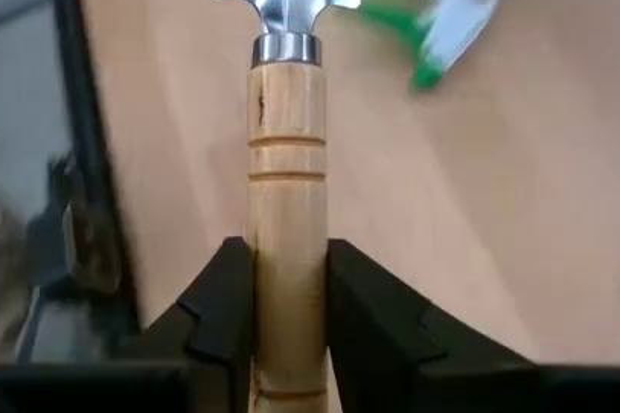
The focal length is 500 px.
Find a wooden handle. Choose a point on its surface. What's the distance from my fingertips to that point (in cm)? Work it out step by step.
Where the fingertips would meet: at (292, 265), depth ≈ 10.9 cm
Wooden handle: at (288, 194), depth ≈ 9.7 cm
Ahead = object depth − fingertip depth = 9.7 − 10.9 = -1.2 cm
Right of the fingertips ≈ -0.2 cm
Down from the fingertips ≈ -1.6 cm
Straight-line distance = √(ahead² + right² + down²) = √((-1.2)² + (-0.2)² + (-1.6)²) = 2.0 cm
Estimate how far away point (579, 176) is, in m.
0.257
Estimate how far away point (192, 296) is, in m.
0.077
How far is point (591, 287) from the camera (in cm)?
23.7
